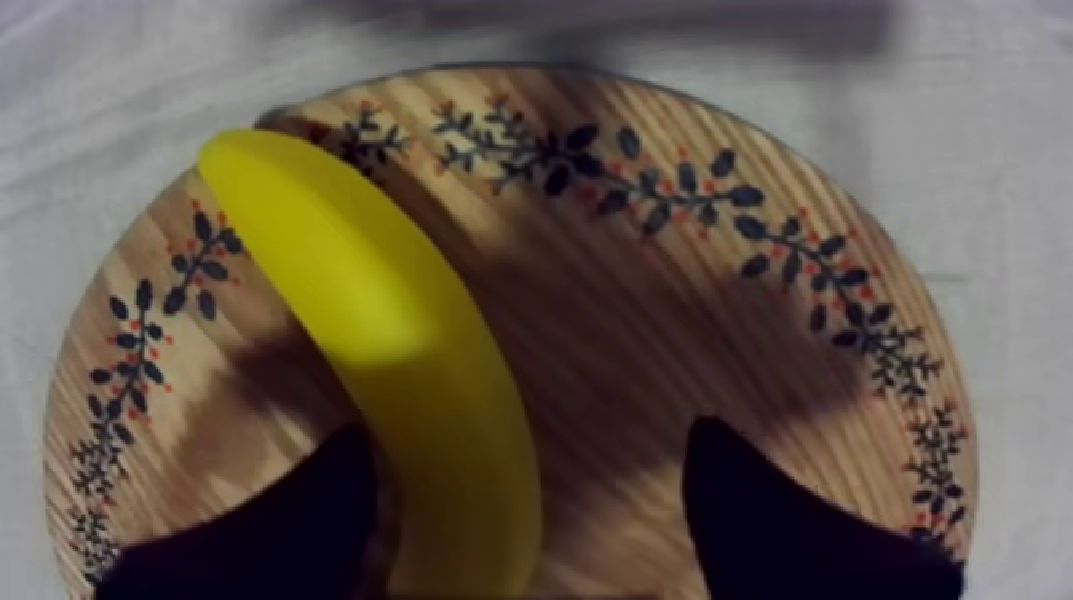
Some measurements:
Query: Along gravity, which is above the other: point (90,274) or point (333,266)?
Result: Point (333,266).
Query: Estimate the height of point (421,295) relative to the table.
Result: 36 mm.
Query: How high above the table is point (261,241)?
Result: 35 mm.
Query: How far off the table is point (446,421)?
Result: 39 mm.
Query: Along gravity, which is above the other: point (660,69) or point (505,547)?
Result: Point (505,547).
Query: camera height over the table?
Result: 145 mm.
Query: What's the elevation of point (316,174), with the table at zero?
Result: 30 mm.
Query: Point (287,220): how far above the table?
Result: 36 mm.
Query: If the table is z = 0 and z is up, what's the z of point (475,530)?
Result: 35 mm.
